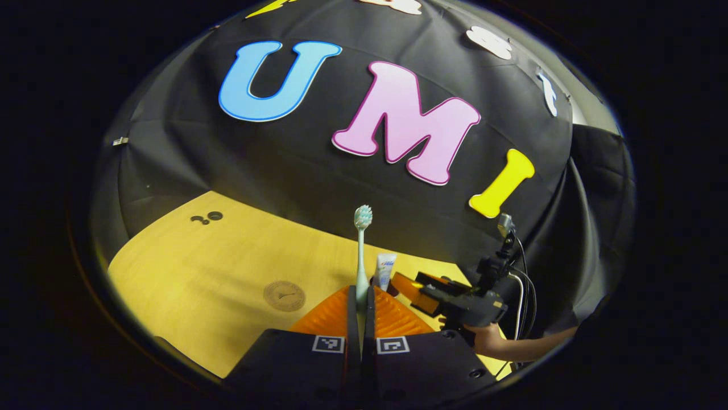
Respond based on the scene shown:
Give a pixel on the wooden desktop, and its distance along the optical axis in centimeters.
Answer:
(227, 256), 35.0 centimeters

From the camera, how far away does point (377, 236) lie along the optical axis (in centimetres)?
62.5

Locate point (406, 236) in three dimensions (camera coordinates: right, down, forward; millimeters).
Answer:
(152, 103, 616)

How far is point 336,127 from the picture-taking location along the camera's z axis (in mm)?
414

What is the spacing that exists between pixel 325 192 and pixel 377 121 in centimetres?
27.6

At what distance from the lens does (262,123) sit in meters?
0.392

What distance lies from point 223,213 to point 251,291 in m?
0.343

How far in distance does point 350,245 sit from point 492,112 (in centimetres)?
70.8

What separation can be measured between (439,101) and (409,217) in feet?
1.360

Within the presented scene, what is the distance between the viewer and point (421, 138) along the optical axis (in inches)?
17.07

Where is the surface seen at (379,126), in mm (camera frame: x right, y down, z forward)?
(39, -241, 416)

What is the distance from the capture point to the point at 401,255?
0.649 m

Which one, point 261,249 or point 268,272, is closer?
point 268,272

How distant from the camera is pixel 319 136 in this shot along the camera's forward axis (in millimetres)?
427

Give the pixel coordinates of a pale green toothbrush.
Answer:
(360, 250)

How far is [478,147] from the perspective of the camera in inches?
17.53

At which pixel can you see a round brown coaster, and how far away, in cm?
(284, 295), 33.3 cm

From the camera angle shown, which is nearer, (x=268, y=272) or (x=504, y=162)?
(x=268, y=272)

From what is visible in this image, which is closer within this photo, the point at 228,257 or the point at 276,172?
the point at 228,257

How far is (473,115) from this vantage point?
1.300 ft
